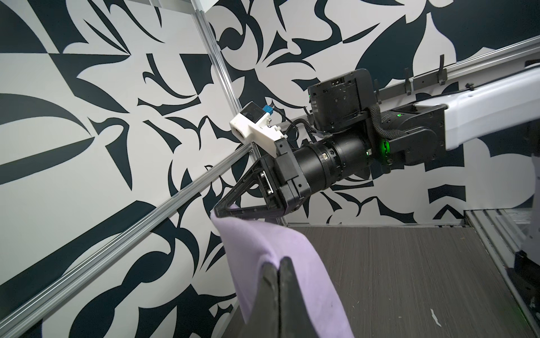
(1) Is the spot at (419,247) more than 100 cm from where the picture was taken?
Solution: no
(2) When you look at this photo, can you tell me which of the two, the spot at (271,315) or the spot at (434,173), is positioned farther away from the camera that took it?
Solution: the spot at (434,173)
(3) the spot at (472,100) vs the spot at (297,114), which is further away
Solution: the spot at (297,114)
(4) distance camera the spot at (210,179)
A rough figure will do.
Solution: approx. 65 cm
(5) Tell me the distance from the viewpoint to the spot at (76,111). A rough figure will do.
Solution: approx. 41 cm
